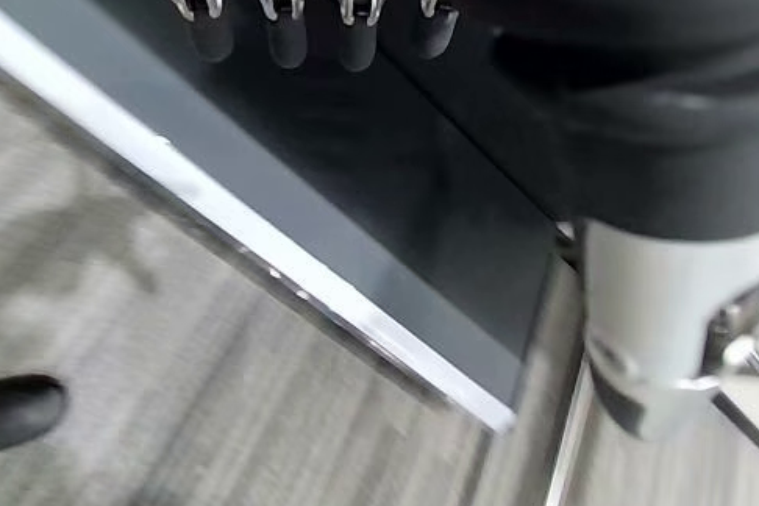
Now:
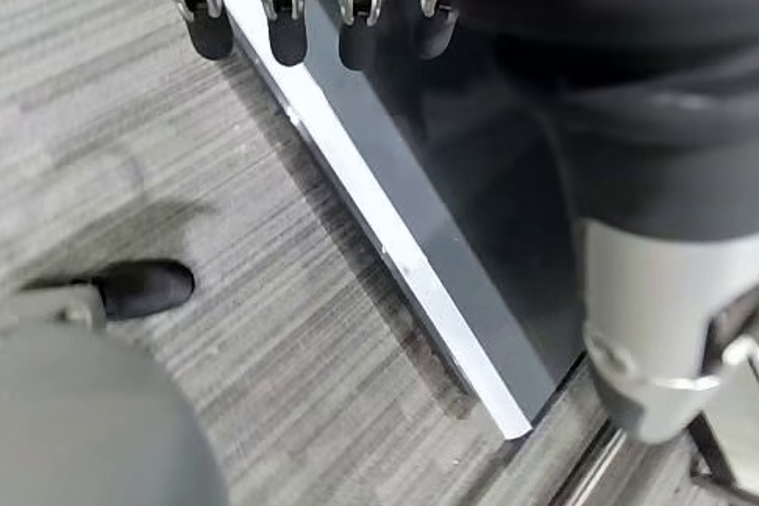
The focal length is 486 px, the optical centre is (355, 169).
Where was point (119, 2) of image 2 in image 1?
out of view
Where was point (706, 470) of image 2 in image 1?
hidden
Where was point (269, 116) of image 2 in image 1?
[172, 204]
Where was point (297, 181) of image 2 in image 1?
[225, 260]
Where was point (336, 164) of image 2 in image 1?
[264, 254]
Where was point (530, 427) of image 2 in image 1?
[509, 411]
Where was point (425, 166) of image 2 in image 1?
[351, 215]
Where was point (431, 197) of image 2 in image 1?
[367, 243]
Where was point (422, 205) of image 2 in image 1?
[360, 255]
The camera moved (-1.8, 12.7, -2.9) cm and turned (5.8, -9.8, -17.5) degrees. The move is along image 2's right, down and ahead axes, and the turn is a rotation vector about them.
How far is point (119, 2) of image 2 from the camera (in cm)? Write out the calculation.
In image 1: out of view, so can't triangulate
Depth: about 61.8 cm
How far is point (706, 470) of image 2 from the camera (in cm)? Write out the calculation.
In image 1: hidden, so can't triangulate
Depth: about 94.3 cm
